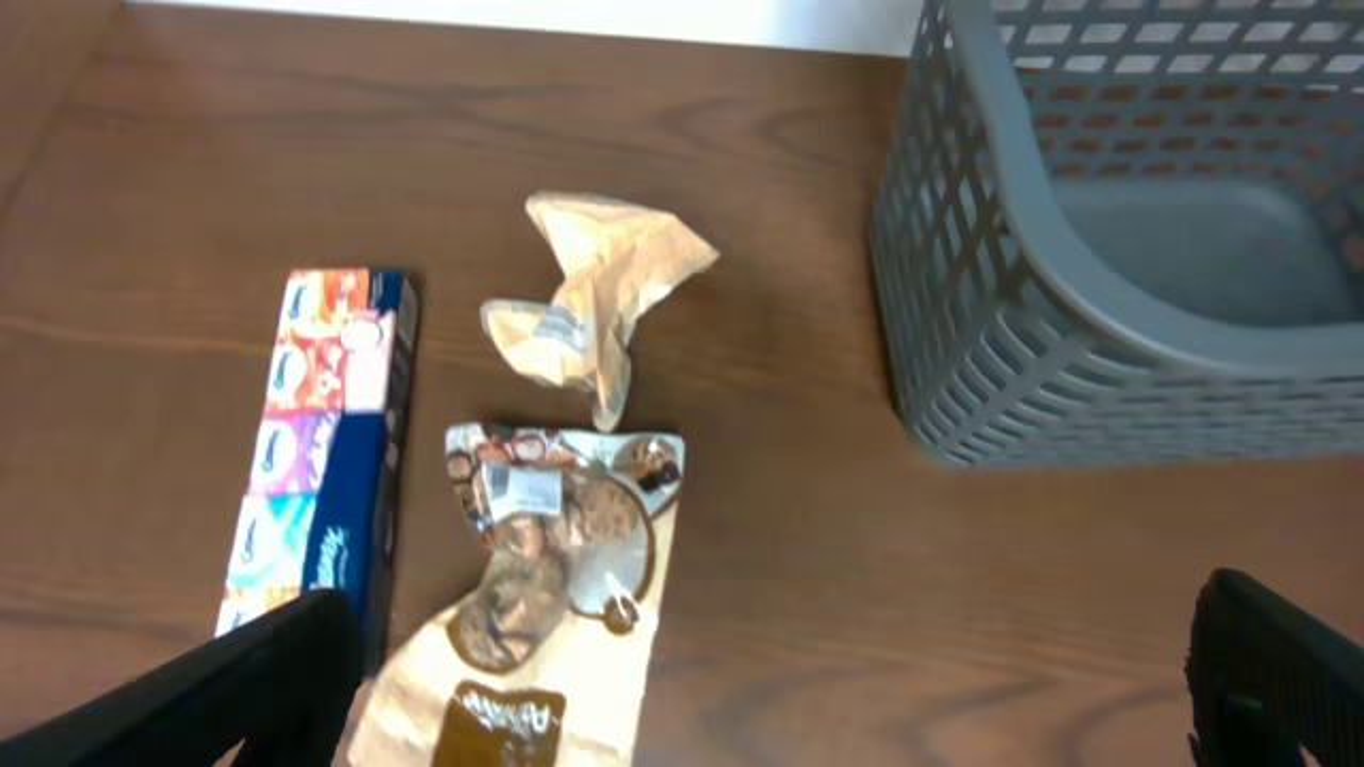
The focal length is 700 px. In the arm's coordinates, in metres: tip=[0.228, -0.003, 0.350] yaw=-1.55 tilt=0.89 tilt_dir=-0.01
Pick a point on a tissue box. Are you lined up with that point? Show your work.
Tissue box: at (320, 503)
Where the gripper would land, going straight down: (660, 683)
Gap right in the image ≈ -0.202 m
Gap up in the image ≈ 0.094 m
Image right, in the arm's axes = (cos(yaw), sin(yaw)) = (cos(-1.55), sin(-1.55)) = (0.021, -1.000)
Image up, in the arm's axes = (-sin(yaw), cos(yaw)) = (1.000, 0.021)
Move = gap right * image right + gap up * image up = -0.202 * (0.021, -1.000) + 0.094 * (1.000, 0.021) = (0.090, 0.204) m
Target = tip + move = (0.228, -0.003) + (0.090, 0.204) = (0.318, 0.201) m
Length of the move = sqrt(0.090^2 + 0.204^2) = 0.223 m
Lined up (within 0.02 m)? 0.223 >= 0.02, so no
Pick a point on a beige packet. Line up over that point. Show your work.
Beige packet: at (627, 252)
Where the gripper would land, going straight down: (660, 683)
Gap right in the image ≈ -0.029 m
Gap up in the image ≈ 0.284 m
Image right, in the arm's axes = (cos(yaw), sin(yaw)) = (cos(-1.55), sin(-1.55)) = (0.021, -1.000)
Image up, in the arm's axes = (-sin(yaw), cos(yaw)) = (1.000, 0.021)
Move = gap right * image right + gap up * image up = -0.029 * (0.021, -1.000) + 0.284 * (1.000, 0.021) = (0.283, 0.035) m
Target = tip + move = (0.228, -0.003) + (0.283, 0.035) = (0.511, 0.032) m
Length of the move = sqrt(0.283^2 + 0.035^2) = 0.285 m
Lined up before moving (within 0.02 m)? 0.285 >= 0.02, so no
